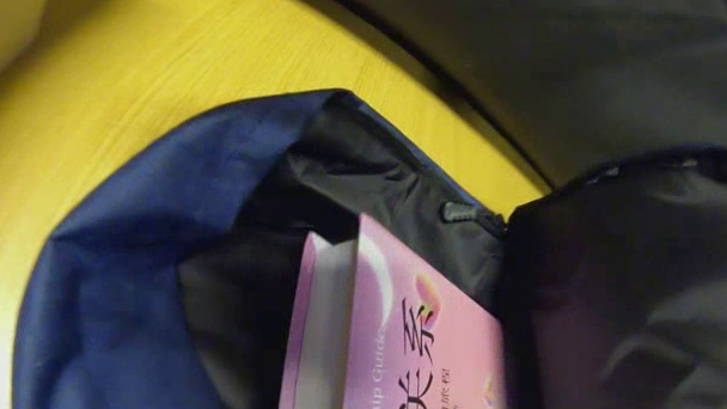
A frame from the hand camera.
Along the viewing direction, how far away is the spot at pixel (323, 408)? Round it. Around 0.10 meters
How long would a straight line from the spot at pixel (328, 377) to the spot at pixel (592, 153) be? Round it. Around 0.48 meters
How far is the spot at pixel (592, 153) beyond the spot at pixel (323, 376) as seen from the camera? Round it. Around 0.33 meters
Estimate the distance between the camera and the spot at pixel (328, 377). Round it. Around 0.11 meters
